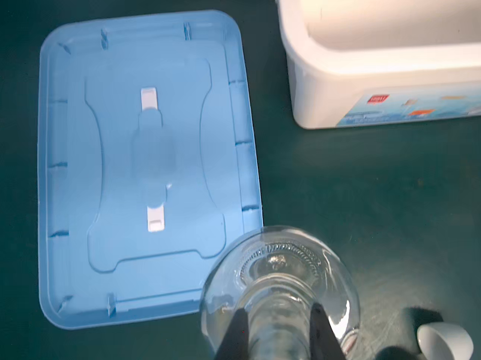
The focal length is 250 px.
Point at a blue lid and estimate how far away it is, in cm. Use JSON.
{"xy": [149, 189], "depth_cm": 28.7}
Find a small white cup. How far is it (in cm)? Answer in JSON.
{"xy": [443, 340], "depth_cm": 25.0}
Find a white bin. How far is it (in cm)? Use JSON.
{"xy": [435, 22], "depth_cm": 32.9}
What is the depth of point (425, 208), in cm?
30.1
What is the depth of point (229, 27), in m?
0.32
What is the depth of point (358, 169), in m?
0.30
